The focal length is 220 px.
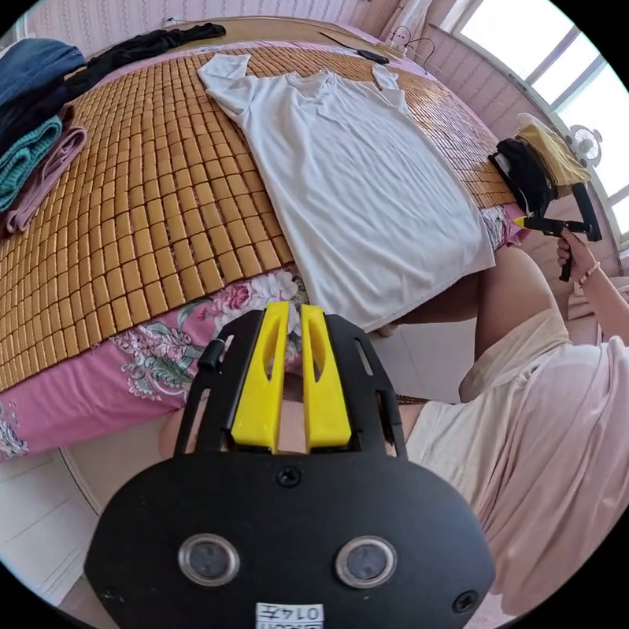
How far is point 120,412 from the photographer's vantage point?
0.21m

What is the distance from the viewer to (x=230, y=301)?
258 millimetres

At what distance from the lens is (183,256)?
244 millimetres

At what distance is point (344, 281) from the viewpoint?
0.28 meters

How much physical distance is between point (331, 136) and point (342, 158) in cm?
6.9

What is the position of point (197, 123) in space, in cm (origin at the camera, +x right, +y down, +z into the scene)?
(-20.8, -35.0, 27.7)

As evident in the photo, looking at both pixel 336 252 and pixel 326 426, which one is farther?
pixel 336 252

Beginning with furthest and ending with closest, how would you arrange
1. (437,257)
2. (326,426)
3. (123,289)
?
(437,257)
(123,289)
(326,426)

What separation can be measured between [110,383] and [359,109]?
738 mm

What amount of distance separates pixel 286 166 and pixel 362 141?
0.20 m

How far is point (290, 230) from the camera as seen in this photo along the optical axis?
0.28 meters

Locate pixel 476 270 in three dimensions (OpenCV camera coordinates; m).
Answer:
(0.397, -0.101, 0.457)

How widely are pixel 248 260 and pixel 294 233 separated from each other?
0.07 meters

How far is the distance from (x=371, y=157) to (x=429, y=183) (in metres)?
0.15

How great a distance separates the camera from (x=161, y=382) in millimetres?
226

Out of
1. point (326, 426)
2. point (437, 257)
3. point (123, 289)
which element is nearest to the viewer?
point (326, 426)

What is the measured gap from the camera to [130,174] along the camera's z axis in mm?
229

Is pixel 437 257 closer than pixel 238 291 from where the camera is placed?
No

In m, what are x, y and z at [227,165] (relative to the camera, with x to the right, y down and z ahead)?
(-0.130, -0.227, 0.277)

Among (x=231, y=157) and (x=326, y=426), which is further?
(x=231, y=157)

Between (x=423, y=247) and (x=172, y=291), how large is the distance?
390 mm

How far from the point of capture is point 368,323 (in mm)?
285

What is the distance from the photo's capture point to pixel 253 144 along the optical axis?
0.939 feet
